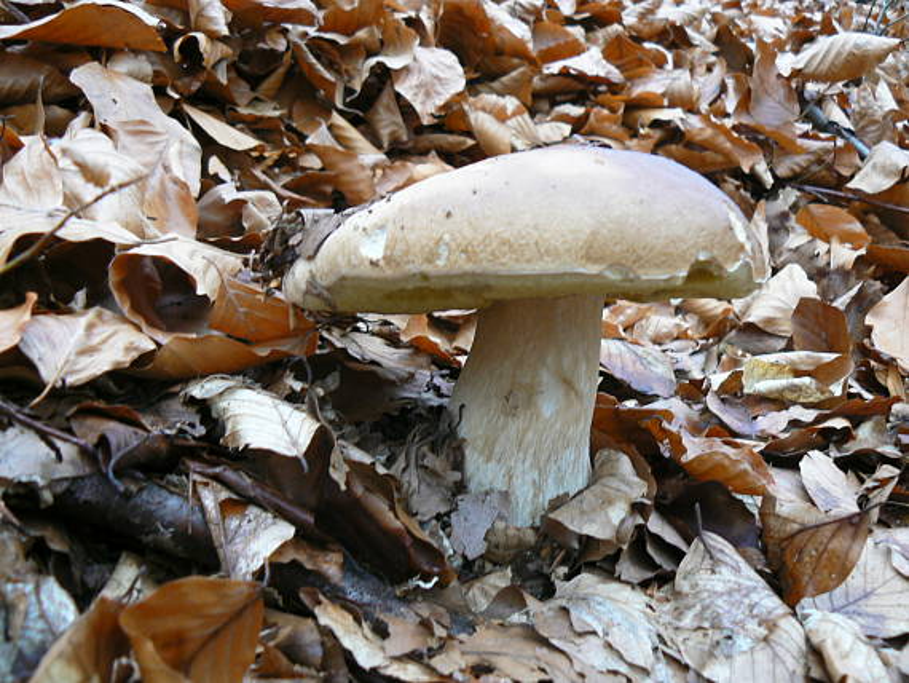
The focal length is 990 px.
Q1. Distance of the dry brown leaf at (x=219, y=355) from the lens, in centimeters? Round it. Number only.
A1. 35

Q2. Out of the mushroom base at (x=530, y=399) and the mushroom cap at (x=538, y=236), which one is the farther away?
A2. mushroom base

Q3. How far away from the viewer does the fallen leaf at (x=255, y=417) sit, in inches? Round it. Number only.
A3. 13

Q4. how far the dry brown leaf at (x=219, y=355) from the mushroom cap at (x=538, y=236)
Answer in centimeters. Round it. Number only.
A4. 13

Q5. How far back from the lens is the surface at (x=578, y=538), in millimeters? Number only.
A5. 367

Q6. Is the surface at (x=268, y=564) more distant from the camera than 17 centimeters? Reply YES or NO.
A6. YES.

